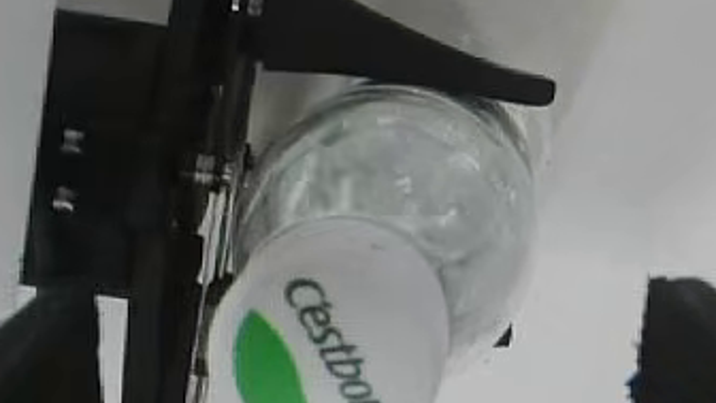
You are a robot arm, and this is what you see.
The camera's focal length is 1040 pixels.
fingers to the cap at pixel 327,344 how far
In cm, please.
Answer: 1.6
